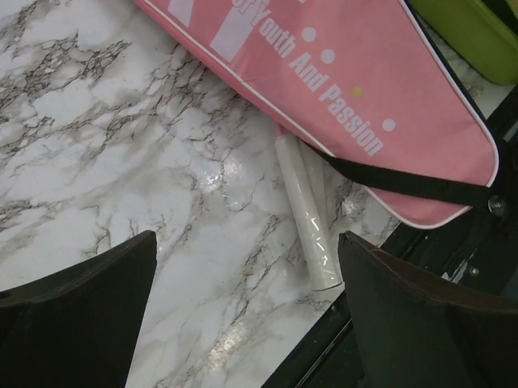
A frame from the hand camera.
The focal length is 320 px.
Is my end effector aligned on the pink bag at pixel (348,73) inside 2 inches?
=> no
How far are the tips of the gripper jaws from the white tube at pixel (324,276)? No need to be exact. Write numbers in words.
=> seven inches
I need the approach-axis distance from the fingertips to the pink bag at pixel (348,73). No need to be exact. Write numbers in words.
=> six inches
